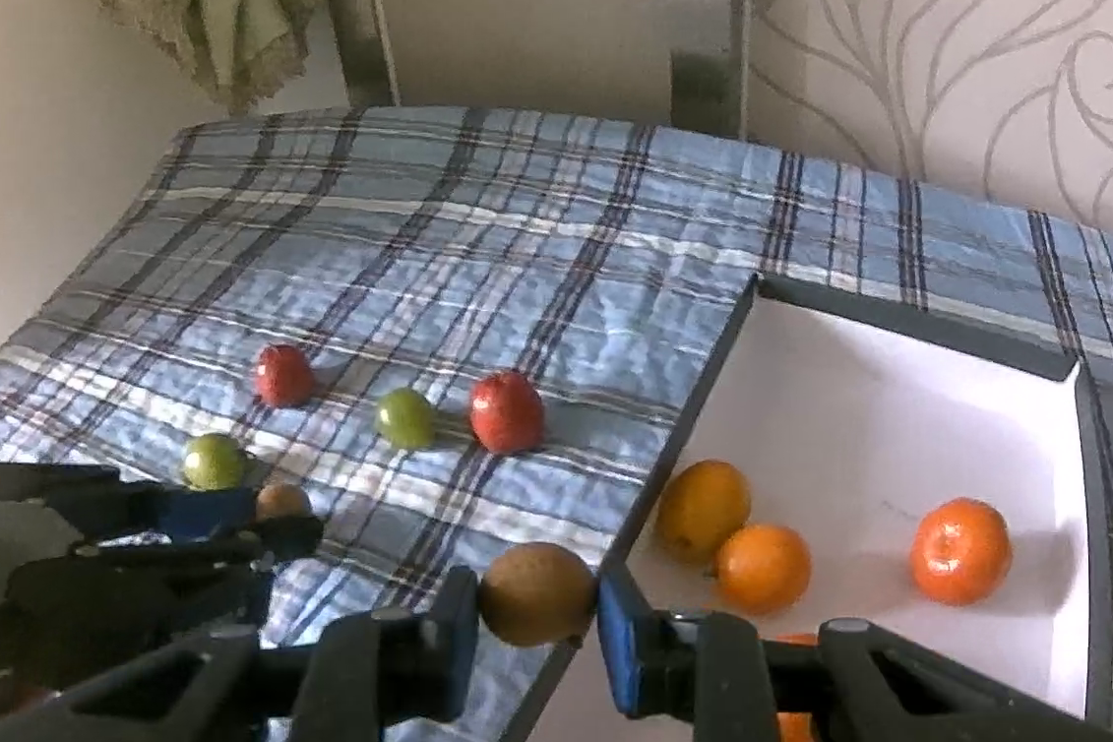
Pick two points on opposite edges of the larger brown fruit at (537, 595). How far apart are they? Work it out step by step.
Actual size ~ 1.9 cm
Opposite edges: (537, 543), (537, 645)
Size in pixels = 645 - 543 = 102 px
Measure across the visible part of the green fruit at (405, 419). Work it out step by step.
Actual size ~ 2.7 cm
Opposite edges: (405, 388), (405, 448)
Size in pixels = 448 - 388 = 60 px
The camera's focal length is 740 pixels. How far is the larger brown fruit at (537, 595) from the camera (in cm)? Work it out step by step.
Distance = focal length * actual size / size in pixels = 740 * 1.9 / 102 = 13.8 cm
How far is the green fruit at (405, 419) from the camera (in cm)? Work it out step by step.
Distance = focal length * actual size / size in pixels = 740 * 2.7 / 60 = 33.3 cm
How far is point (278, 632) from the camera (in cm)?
25.6
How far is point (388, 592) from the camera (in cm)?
26.9
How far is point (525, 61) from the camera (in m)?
0.604
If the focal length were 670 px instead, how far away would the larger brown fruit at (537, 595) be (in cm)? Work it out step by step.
Distance = focal length * actual size / size in pixels = 670 * 1.9 / 102 = 12.5 cm
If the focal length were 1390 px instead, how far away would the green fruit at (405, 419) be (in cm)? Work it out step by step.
Distance = focal length * actual size / size in pixels = 1390 * 2.7 / 60 = 62.6 cm
